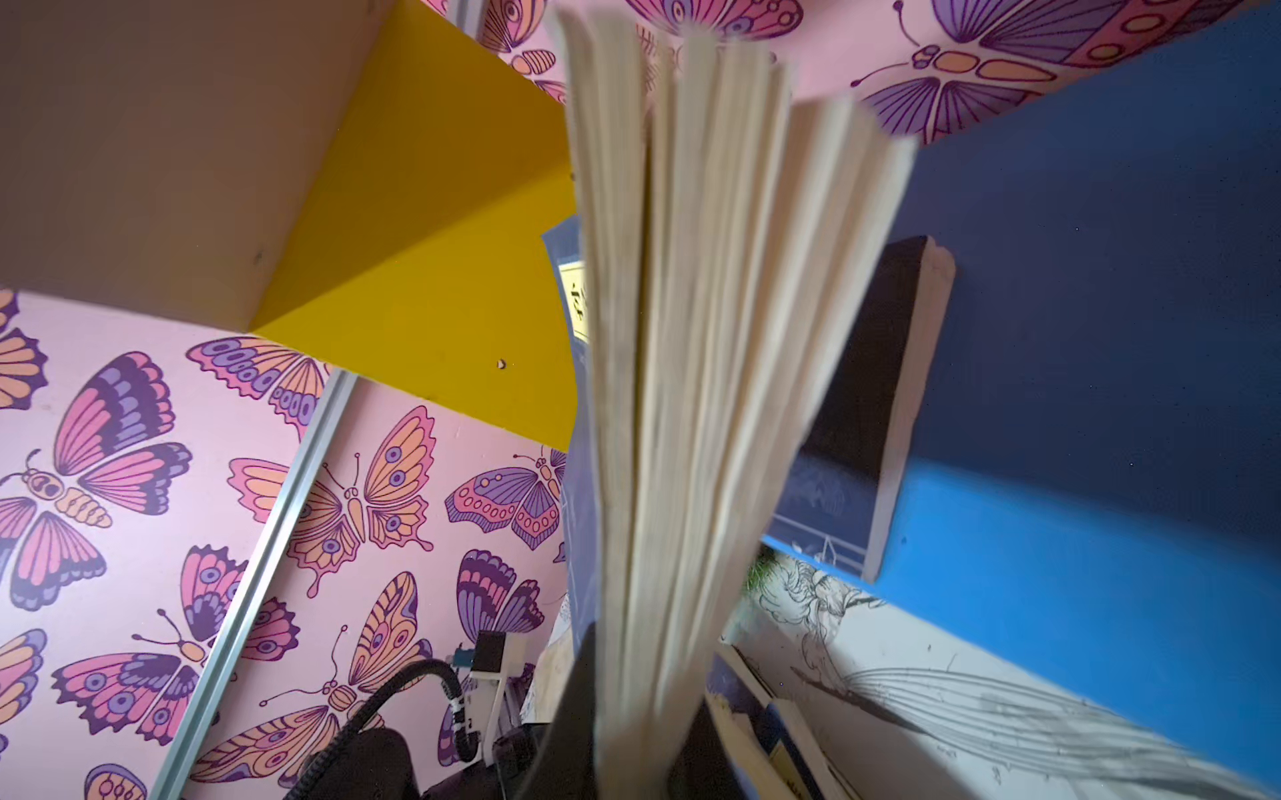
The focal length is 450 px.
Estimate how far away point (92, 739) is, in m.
0.536
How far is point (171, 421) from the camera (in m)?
0.537
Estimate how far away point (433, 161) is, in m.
0.266
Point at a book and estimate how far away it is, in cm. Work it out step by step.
Location: (834, 515)
Edges: (818, 565), (933, 240)
Size in the image = sqrt((933 - 818)**2 + (565 - 240)**2) = 345 px
Actual size ~ 13.5 cm
Depth = focal length * actual size / size in the image = 450 * 13.5 / 345 = 17.6 cm
